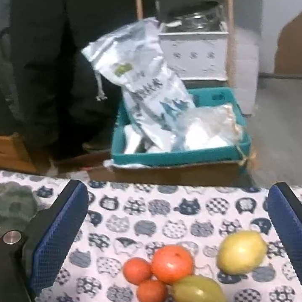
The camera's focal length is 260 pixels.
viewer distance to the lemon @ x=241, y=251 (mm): 348
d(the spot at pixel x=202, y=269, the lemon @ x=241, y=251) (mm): 81
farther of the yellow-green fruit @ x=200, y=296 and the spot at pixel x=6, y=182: spot at pixel x=6, y=182
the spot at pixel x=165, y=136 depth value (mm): 690
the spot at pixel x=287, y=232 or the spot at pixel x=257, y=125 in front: spot at pixel x=287, y=232
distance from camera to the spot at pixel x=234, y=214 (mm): 446
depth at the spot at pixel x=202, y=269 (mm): 391
